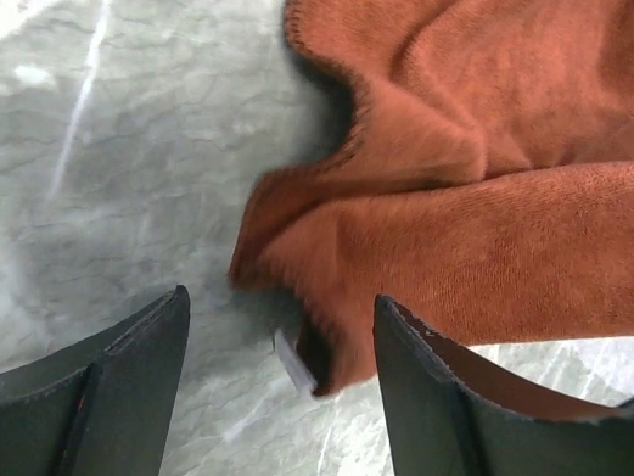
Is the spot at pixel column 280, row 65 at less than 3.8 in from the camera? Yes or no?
no
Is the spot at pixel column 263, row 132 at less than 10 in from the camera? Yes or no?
yes
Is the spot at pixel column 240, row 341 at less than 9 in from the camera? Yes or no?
yes
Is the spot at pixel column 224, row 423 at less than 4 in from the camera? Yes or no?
no
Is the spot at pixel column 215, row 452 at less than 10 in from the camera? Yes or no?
yes
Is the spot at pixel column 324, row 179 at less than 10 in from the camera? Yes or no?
yes
